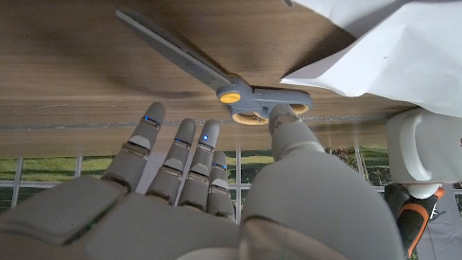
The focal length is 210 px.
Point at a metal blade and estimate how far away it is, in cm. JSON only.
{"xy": [176, 50], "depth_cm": 11.3}
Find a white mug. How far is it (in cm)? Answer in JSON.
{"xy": [436, 143], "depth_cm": 24.8}
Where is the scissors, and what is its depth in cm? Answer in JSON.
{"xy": [251, 101], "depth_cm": 18.4}
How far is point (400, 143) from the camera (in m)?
0.271
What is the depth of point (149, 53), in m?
0.133
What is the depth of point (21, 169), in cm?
49.9
